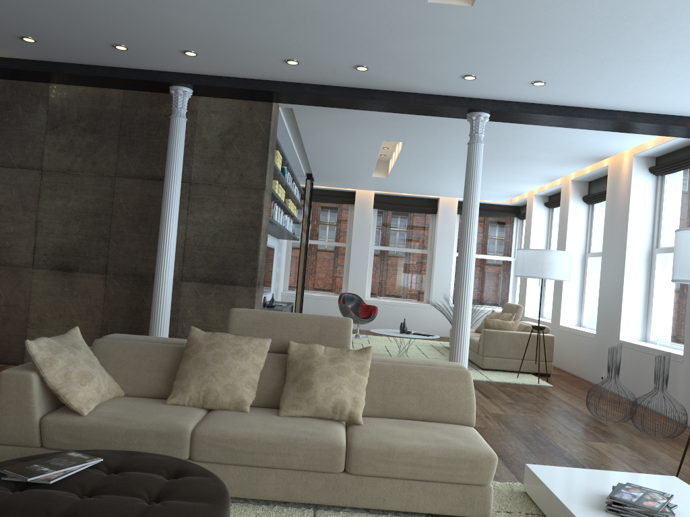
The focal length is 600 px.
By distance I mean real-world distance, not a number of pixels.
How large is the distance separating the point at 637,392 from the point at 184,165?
5.67 meters

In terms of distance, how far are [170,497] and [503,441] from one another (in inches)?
127

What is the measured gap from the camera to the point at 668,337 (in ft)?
22.9

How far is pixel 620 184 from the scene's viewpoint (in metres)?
7.81

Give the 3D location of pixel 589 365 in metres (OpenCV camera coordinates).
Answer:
(3.39, 1.48, 8.26)

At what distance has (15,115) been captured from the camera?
6121 millimetres

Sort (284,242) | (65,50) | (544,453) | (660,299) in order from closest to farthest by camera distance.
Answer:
(544,453), (65,50), (660,299), (284,242)

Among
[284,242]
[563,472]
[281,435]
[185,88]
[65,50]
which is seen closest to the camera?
[281,435]

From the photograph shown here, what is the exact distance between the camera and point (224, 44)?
4861mm

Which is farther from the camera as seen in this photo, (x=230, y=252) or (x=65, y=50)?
(x=230, y=252)

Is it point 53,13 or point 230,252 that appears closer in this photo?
point 53,13

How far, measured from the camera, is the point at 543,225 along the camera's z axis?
1139 cm

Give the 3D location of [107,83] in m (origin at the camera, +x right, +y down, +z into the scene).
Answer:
(-2.36, -1.74, 5.93)

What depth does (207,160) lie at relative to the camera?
612 centimetres

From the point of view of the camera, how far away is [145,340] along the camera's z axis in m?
3.79

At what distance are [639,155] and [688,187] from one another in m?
0.79

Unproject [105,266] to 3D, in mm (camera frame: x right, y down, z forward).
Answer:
(-2443, 79, 6094)

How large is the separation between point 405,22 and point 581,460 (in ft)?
11.2

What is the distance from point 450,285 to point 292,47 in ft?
29.0

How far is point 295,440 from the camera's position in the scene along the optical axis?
3030mm

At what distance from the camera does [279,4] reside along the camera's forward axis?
13.2ft

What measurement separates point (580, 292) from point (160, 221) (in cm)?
666

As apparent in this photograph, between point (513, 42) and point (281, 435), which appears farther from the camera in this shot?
point (513, 42)
